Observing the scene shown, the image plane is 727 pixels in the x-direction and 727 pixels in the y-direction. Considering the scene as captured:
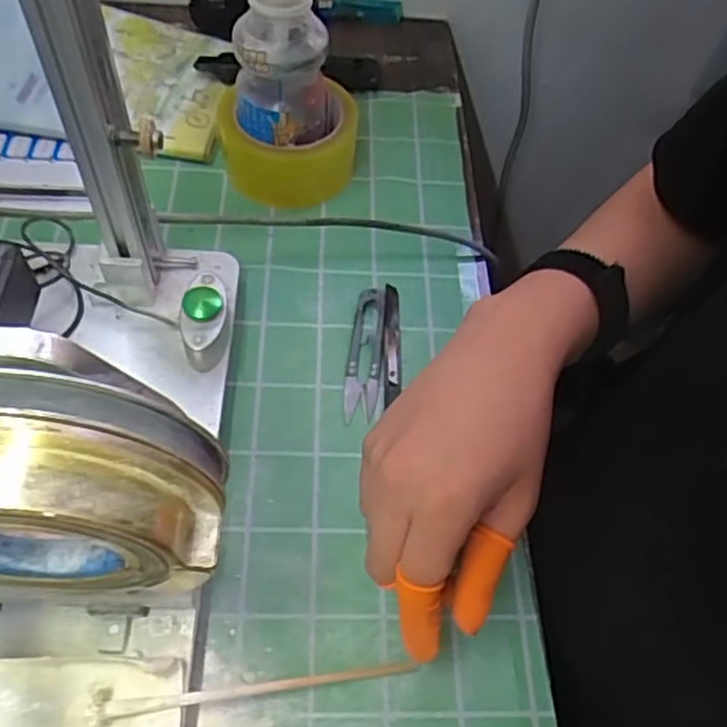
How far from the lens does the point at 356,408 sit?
17.43 inches

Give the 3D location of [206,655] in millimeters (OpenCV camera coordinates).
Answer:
(-82, 151, 363)

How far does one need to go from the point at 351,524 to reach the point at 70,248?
259mm

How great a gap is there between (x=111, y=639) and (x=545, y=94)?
0.631 metres

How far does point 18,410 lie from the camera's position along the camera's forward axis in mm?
205

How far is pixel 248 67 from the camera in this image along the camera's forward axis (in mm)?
448

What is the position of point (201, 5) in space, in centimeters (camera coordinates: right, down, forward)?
(-14.3, -31.6, 61.9)

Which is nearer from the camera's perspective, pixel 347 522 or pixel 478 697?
pixel 478 697

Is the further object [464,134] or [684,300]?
[464,134]

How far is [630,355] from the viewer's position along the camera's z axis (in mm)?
391

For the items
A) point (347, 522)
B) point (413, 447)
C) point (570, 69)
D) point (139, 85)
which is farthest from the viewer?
point (570, 69)

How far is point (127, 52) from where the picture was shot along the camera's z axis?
0.577m

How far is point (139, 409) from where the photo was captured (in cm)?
22.6

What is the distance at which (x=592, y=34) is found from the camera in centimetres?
67.6

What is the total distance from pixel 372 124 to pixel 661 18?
33.0 centimetres

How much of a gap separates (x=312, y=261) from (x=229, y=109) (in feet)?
0.415

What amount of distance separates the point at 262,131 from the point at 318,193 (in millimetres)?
61

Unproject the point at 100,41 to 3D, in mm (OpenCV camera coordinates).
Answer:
(-122, -150, 324)

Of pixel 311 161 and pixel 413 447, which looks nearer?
pixel 413 447

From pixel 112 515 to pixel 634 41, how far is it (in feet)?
2.260

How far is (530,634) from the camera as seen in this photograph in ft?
1.252

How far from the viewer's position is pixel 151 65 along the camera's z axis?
0.570 metres

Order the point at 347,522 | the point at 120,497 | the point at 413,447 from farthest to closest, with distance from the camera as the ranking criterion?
1. the point at 347,522
2. the point at 413,447
3. the point at 120,497
